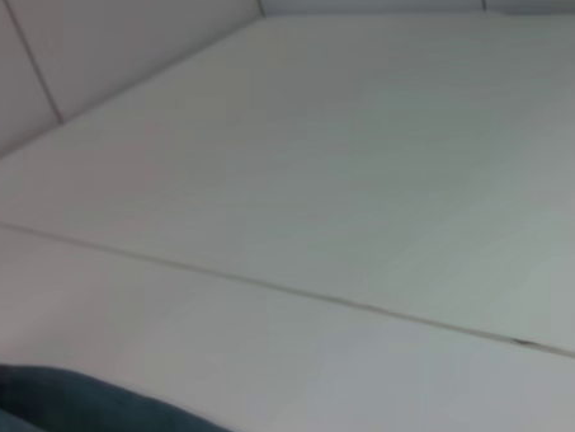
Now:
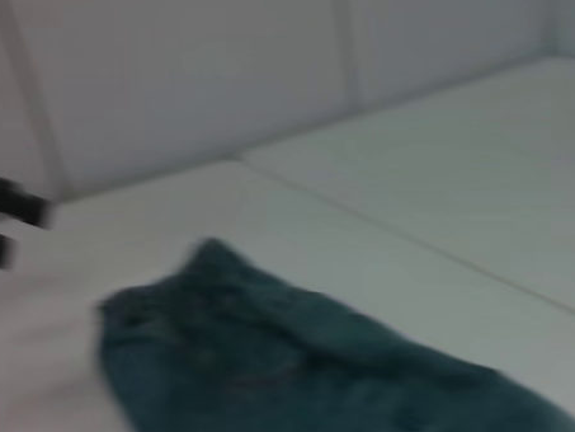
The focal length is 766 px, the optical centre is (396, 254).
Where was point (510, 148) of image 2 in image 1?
[232, 132]
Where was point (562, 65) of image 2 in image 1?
[279, 30]
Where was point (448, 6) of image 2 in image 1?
out of view
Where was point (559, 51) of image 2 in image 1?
[273, 16]
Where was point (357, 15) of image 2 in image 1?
[30, 25]
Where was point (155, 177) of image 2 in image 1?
out of view
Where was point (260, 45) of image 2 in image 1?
out of view
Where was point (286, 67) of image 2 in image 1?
out of view
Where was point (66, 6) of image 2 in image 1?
out of view
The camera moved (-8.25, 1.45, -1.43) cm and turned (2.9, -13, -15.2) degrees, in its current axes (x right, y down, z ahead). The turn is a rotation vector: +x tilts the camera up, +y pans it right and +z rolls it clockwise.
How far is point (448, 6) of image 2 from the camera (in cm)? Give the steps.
Same point in image 1: out of view, so can't triangulate
Estimated depth ≈ 107.3 cm
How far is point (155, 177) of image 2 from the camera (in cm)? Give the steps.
Same point in image 1: out of view, so can't triangulate
Estimated depth ≈ 89.8 cm
